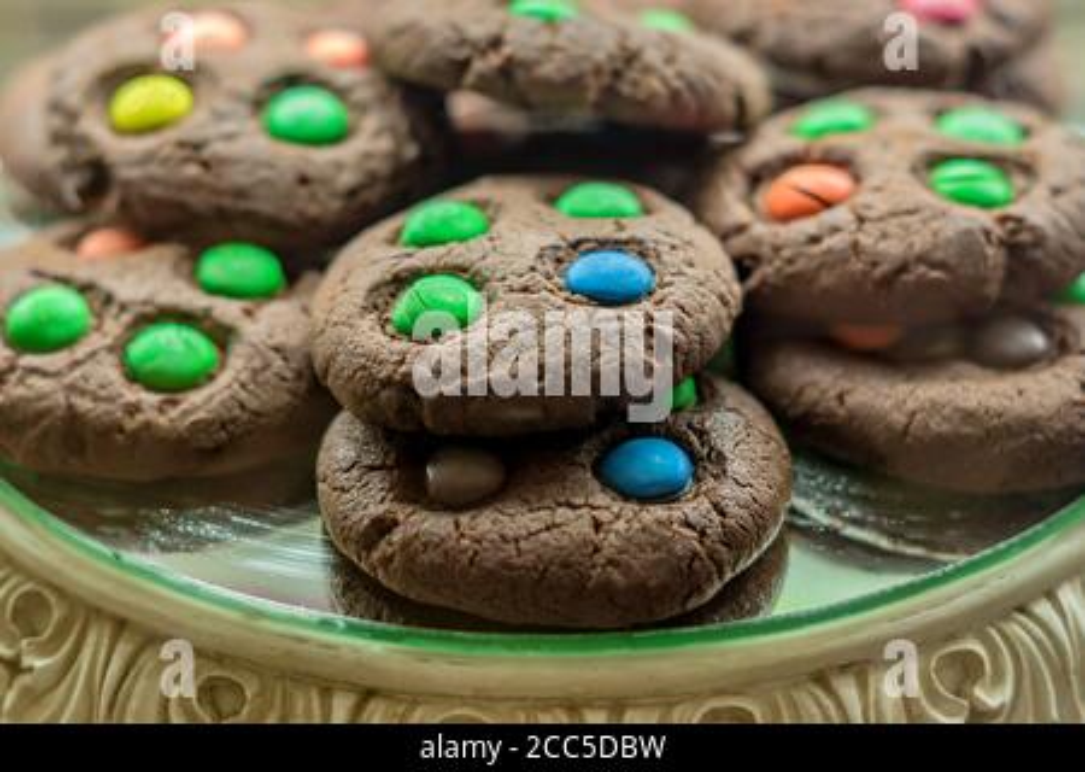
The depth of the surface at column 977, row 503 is 33.5 centimeters.
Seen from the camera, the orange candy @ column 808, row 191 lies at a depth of 35.0 centimeters.
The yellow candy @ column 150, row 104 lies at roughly 36.6 centimeters from the camera.
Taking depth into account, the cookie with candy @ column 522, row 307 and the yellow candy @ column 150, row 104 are 8.4 centimeters apart.
